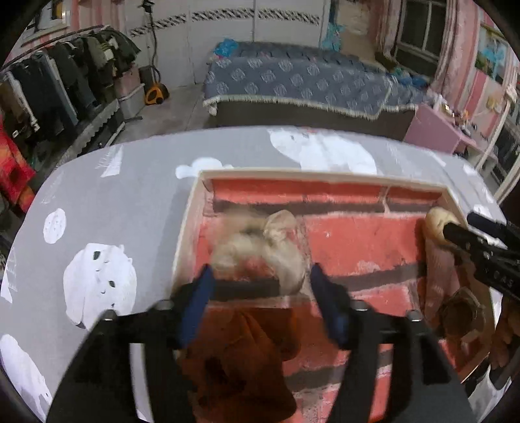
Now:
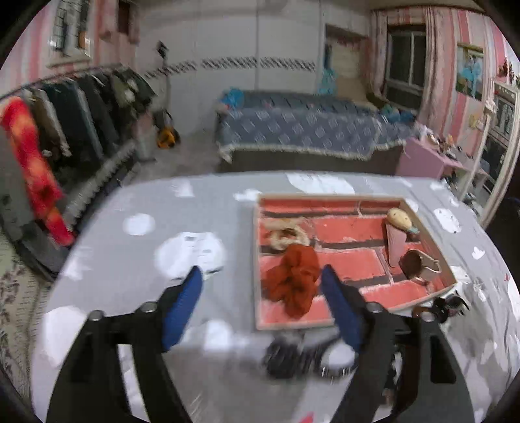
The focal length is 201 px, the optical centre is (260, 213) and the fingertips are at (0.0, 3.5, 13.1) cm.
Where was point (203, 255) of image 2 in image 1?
[105, 291]
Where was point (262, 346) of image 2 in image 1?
out of view
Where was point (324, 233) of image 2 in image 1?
[325, 251]
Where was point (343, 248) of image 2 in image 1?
[358, 287]
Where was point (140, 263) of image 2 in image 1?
[46, 292]
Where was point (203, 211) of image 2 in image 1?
[125, 202]
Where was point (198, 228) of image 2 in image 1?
[110, 236]
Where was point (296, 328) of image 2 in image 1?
out of view
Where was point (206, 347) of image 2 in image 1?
out of view
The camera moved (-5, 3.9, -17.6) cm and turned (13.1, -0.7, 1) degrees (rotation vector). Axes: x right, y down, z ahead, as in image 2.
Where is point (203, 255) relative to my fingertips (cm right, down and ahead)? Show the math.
In image 1: (105, 291)
Lens distortion: too large to triangulate
Estimated depth ≈ 29.4 cm
Right of the camera ≈ -8.7 cm
Down from the camera ≈ 6.3 cm
Offset = (right, down, depth) − fingertips = (-8.7, 6.3, 29.4) − (0.0, 3.5, 13.1) = (-8.7, 2.8, 16.3) cm
Between the fingers? no
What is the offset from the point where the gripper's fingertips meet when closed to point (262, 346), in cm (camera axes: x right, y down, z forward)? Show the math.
In image 1: out of view, so can't triangulate
Estimated depth ≈ 19.4 cm
Right of the camera ≈ 0.2 cm
Down from the camera ≈ 15.2 cm
Offset = (right, down, depth) − fingertips = (0.2, 15.2, 19.4) − (0.0, 3.5, 13.1) = (0.2, 11.7, 6.3) cm
Between the fingers? no
